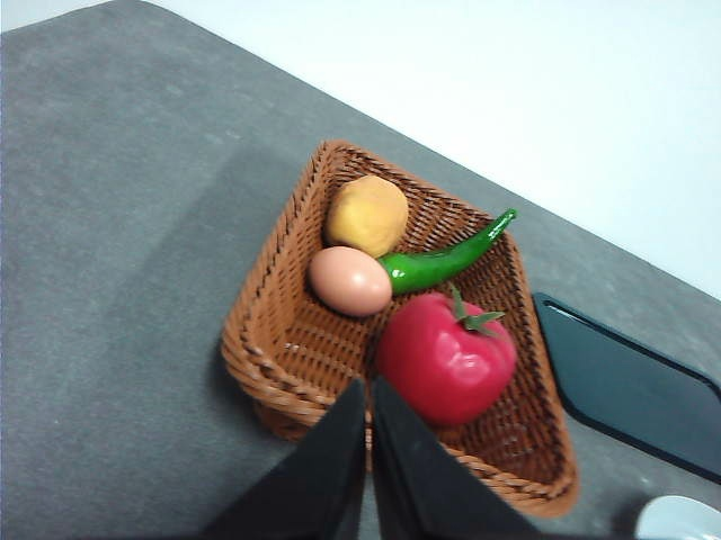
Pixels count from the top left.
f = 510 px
Operator: To make the tomato at (446, 356) as far from the camera as the green chili pepper at (446, 262), which way would the tomato at (446, 356) need to move, toward the camera or away from the camera?
Robot: Away from the camera
Operator: By the rule that equal-sized things look smaller with distance, which of two equal-sized objects at these positions would seem smallest, the tomato at (446, 356) or the green chili pepper at (446, 262)?
Robot: The green chili pepper
